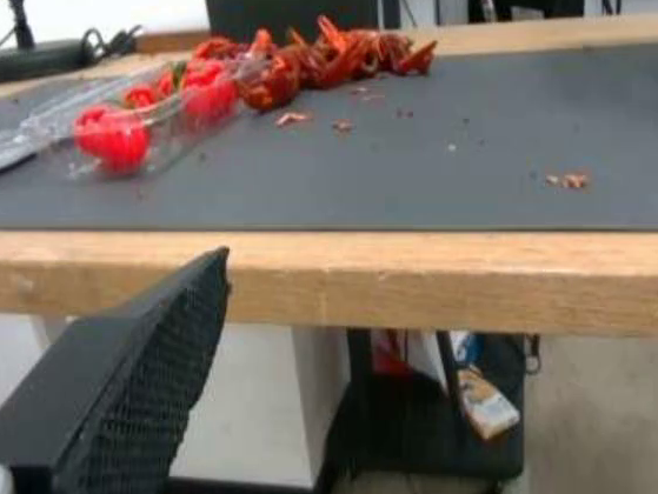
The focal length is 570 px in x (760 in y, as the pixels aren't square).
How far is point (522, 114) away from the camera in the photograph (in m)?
0.386

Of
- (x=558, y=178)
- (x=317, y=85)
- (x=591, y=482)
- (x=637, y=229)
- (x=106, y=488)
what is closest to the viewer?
(x=106, y=488)

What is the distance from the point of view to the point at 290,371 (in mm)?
1144

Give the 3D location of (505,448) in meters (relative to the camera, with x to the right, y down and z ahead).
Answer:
(0.372, 0.320, 1.165)

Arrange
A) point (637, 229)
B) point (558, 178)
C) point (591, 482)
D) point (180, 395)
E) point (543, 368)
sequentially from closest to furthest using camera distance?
1. point (180, 395)
2. point (637, 229)
3. point (558, 178)
4. point (591, 482)
5. point (543, 368)

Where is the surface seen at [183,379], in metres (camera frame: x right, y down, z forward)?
(-0.025, 0.017, 0.105)

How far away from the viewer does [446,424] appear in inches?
49.51

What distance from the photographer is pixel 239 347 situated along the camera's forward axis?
1.163m

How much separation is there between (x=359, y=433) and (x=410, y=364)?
212 millimetres

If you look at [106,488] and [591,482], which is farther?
[591,482]

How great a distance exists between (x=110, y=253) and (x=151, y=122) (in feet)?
0.324

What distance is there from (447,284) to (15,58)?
0.805 meters

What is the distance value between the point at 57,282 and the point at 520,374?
3.988 ft

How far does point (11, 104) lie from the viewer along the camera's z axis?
0.689m

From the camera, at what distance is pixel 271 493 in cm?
124.2

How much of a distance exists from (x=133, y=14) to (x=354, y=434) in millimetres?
767

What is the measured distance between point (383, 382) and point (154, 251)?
1.164 meters

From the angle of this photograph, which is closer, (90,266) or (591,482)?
(90,266)

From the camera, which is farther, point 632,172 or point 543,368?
point 543,368

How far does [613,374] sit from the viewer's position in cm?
138.8

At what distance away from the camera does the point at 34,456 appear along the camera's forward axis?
76 millimetres

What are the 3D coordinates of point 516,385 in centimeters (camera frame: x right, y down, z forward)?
(44.1, 24.6, 130.1)

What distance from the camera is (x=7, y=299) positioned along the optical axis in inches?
12.33
